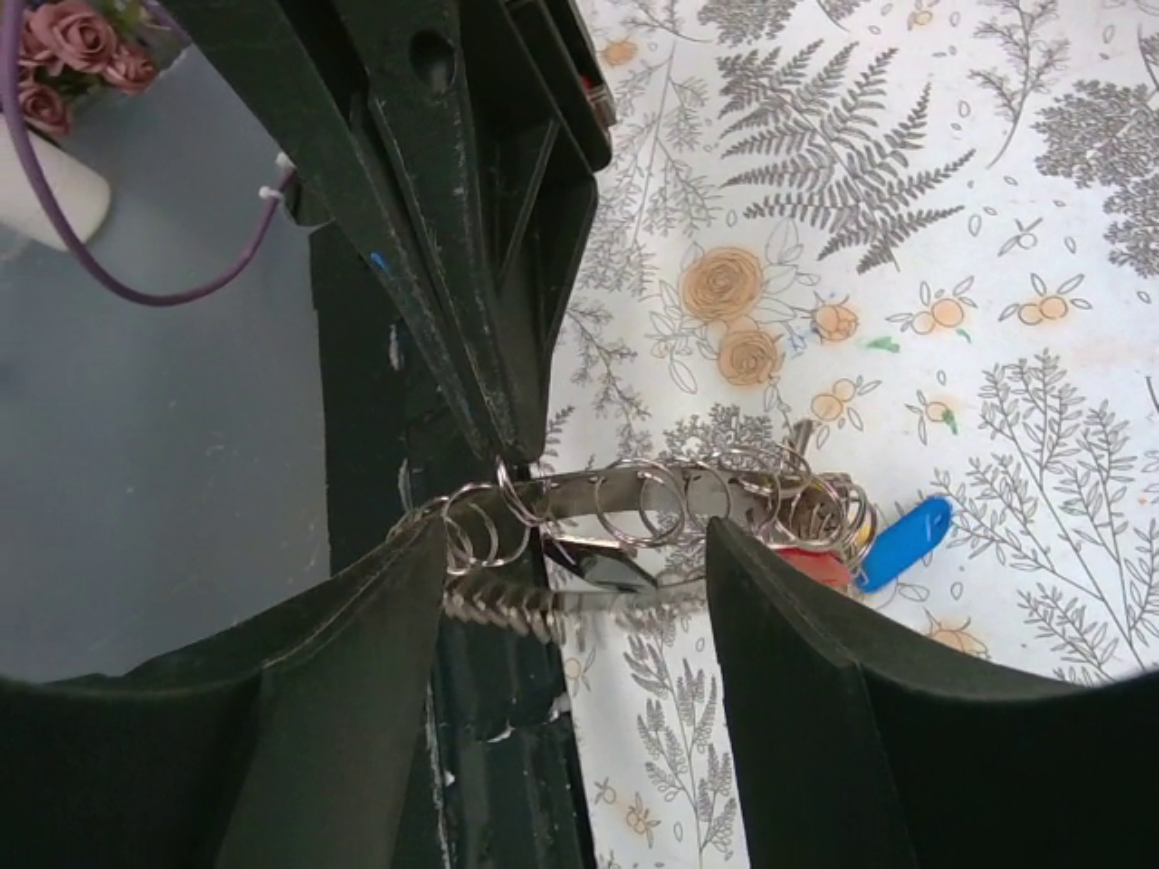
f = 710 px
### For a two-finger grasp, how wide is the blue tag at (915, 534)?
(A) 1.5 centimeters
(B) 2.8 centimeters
A

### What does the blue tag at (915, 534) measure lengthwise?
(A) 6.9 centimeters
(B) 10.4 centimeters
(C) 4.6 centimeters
C

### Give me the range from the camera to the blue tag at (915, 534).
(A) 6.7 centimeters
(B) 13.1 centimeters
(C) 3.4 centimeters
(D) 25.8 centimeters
D

